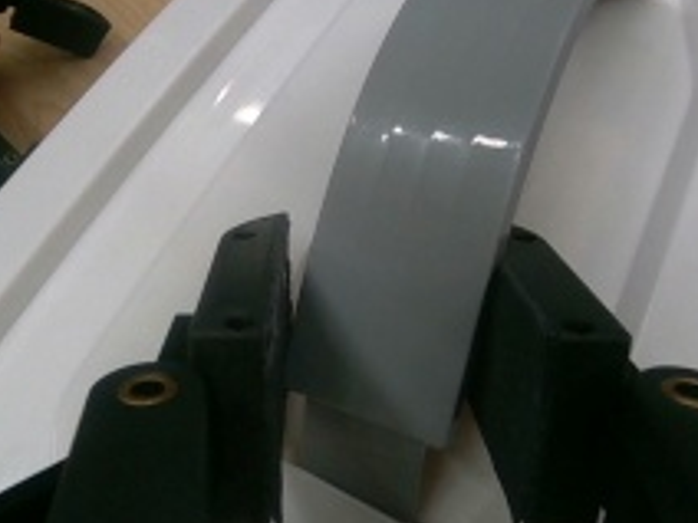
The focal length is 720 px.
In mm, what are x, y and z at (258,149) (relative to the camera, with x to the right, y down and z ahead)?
(-22, -27, 168)

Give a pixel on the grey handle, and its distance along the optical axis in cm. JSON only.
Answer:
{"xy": [472, 83], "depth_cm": 9.1}

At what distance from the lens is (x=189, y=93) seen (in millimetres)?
175

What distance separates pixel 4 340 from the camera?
0.146 meters

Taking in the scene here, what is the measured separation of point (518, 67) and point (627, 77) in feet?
0.299

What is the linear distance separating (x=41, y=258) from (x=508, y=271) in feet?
0.354

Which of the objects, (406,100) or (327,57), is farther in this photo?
(327,57)

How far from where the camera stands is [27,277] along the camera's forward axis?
14.9 centimetres

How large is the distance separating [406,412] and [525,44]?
0.162ft

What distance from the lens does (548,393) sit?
74 millimetres

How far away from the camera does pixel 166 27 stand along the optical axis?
0.591ft

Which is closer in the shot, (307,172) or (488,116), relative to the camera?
(488,116)

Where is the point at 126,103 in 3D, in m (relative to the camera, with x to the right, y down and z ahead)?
(-0.054, -0.038, 0.169)

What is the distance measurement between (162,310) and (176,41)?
0.072 m

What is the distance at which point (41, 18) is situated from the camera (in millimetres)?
314

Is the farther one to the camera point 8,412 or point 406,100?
point 8,412

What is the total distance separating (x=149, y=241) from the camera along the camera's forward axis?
158mm

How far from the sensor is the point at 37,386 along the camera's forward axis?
14.2 cm
